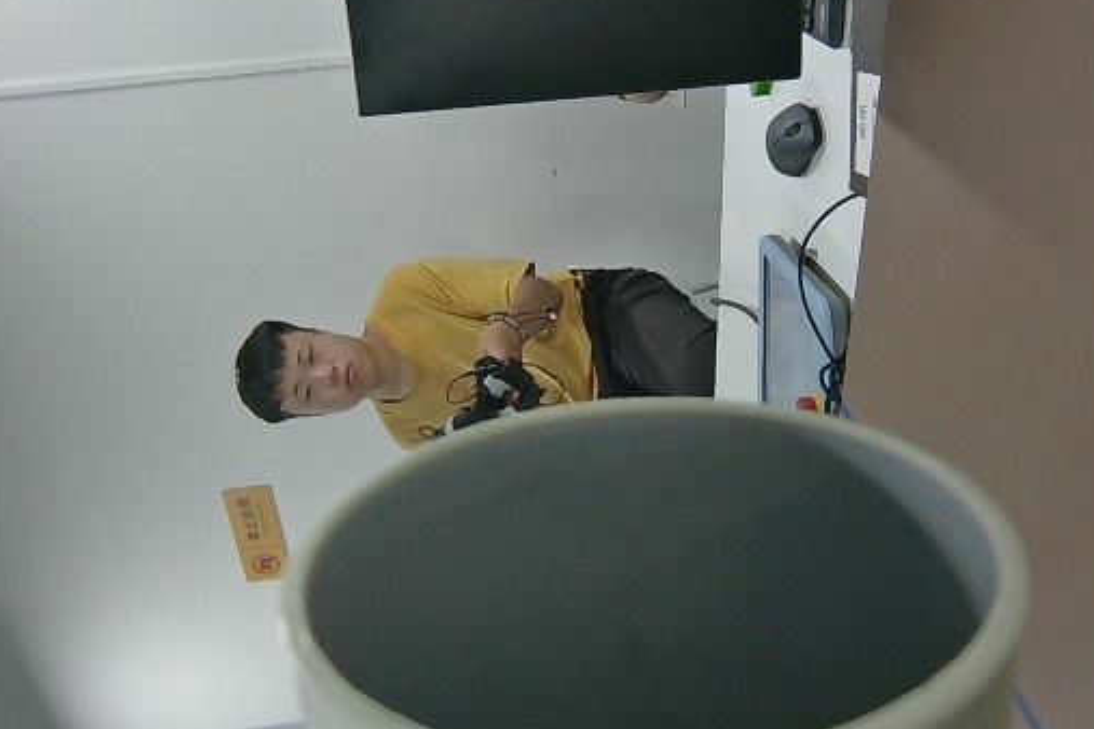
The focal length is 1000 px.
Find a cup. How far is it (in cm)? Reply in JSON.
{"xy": [659, 658], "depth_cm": 15.3}
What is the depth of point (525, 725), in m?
0.151
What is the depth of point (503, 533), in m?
0.150
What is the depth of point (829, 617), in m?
0.144
